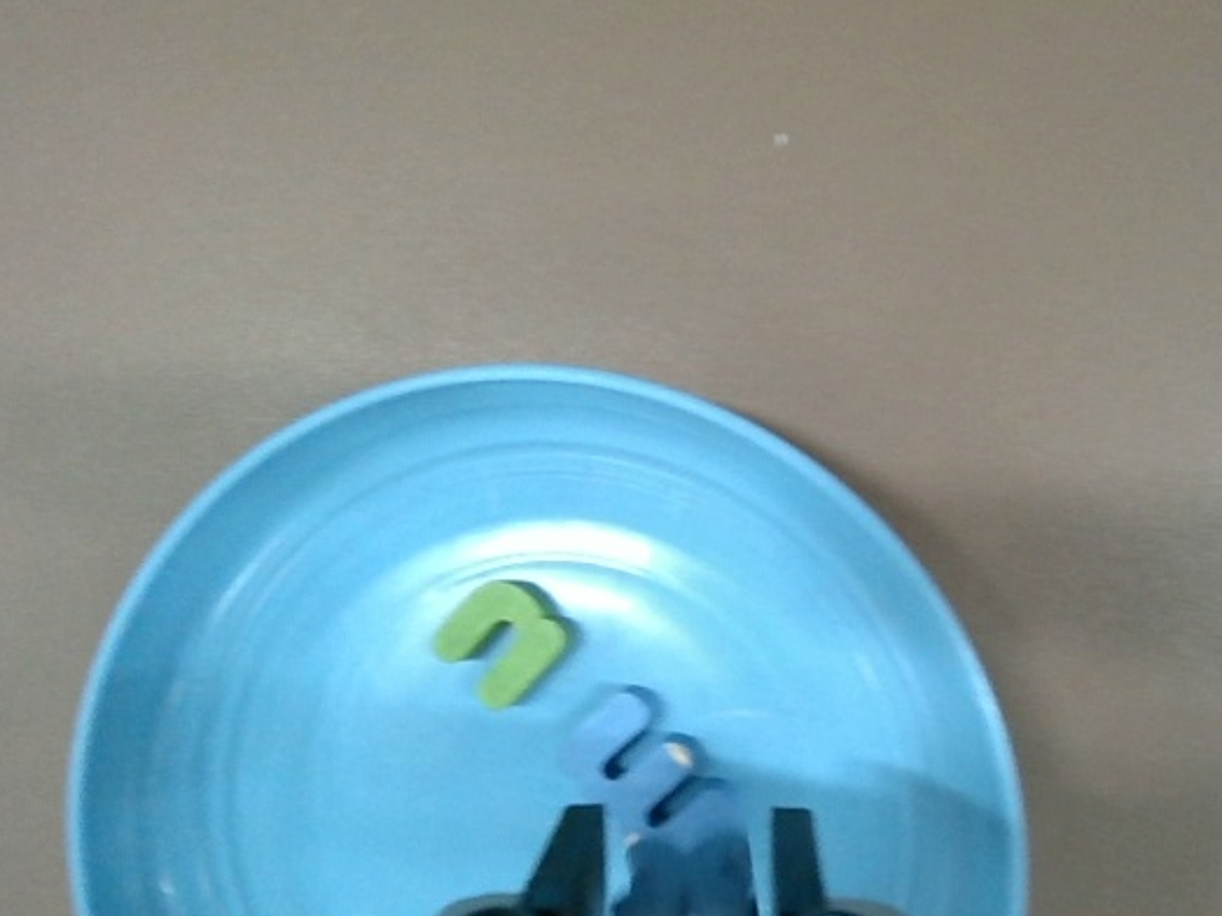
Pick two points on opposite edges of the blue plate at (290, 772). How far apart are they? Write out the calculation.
Physical size ≈ 18.3 cm
Edge pixels: (82, 716), (964, 637)
Size in pixels = sqrt((964 - 82)^2 + (716 - 637)^2) = 886 px
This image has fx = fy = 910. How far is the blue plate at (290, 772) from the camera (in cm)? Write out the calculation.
Depth = focal length * physical size / size in pixels = 910 * 18.3 / 886 = 18.8 cm
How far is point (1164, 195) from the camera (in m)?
0.190
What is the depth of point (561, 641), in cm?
19.7
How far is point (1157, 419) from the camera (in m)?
0.193
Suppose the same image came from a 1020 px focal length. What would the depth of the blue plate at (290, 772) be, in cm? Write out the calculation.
Depth = focal length * physical size / size in pixels = 1020 * 18.3 / 886 = 21.1 cm
